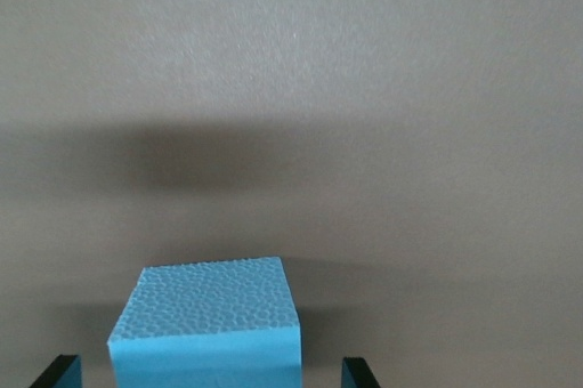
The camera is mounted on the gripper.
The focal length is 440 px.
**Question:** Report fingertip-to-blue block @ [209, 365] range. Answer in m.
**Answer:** 0.033

